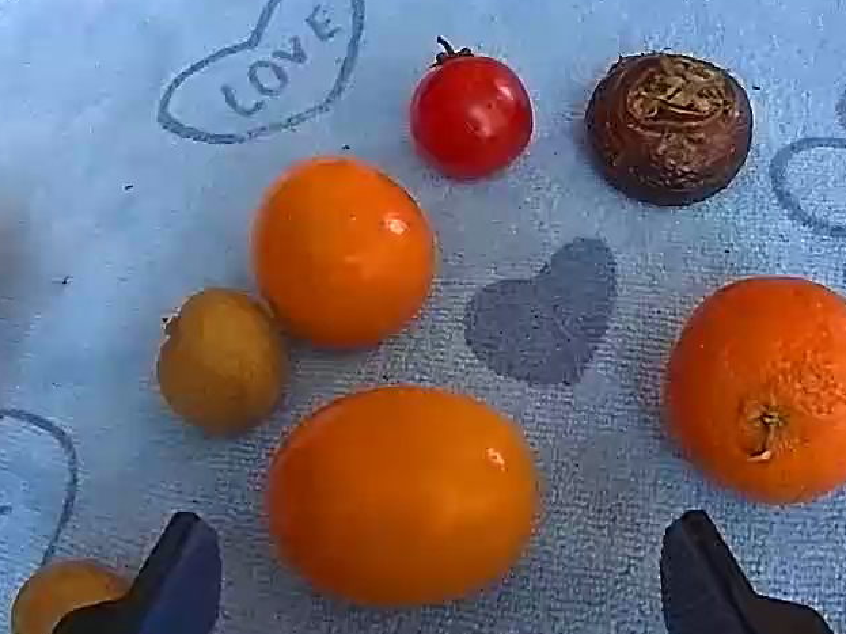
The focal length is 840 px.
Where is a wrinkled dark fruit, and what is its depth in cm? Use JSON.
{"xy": [668, 126], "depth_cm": 17.2}
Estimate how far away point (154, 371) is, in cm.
18.3
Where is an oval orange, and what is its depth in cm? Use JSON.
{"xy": [398, 496], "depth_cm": 12.2}
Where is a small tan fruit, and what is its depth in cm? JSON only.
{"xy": [220, 363], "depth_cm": 15.6}
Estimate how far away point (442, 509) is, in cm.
12.2
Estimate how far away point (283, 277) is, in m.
0.163
